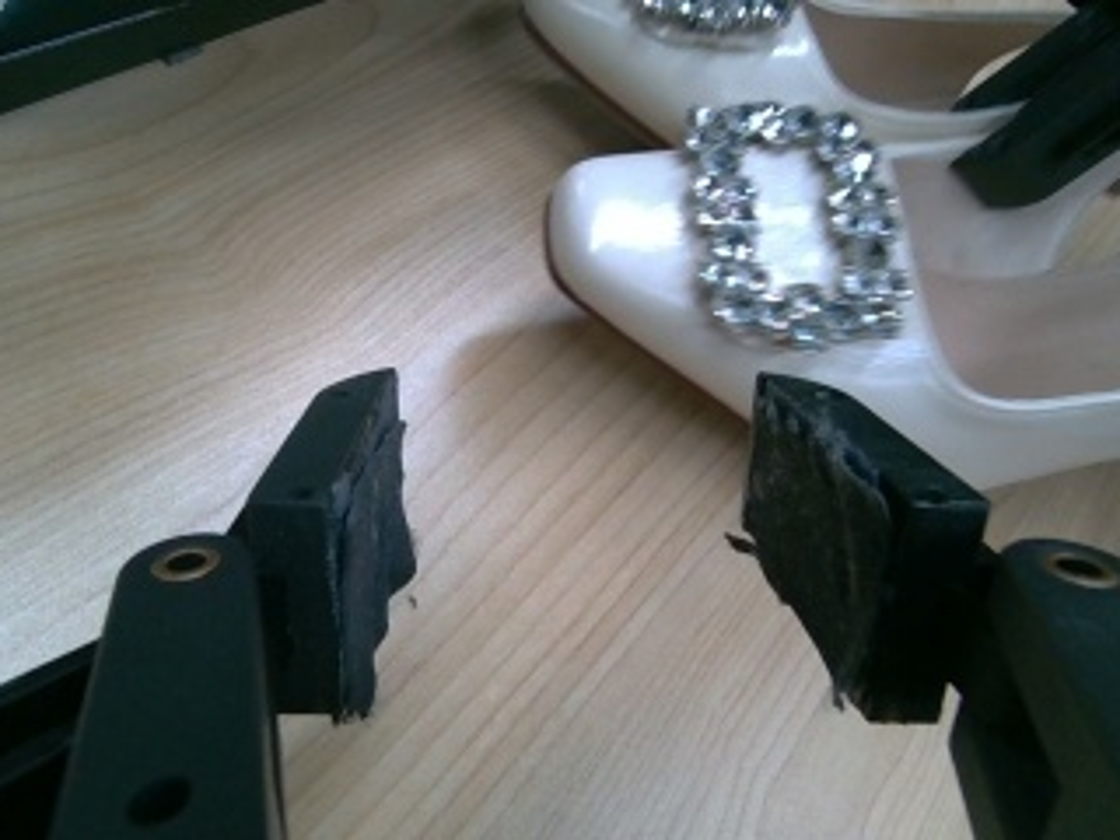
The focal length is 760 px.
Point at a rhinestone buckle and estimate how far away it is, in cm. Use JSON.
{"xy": [806, 316], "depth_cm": 14.4}
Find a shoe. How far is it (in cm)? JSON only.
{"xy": [859, 61], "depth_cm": 20.3}
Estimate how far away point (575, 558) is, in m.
0.164
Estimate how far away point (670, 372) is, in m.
0.196
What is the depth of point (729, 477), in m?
0.188
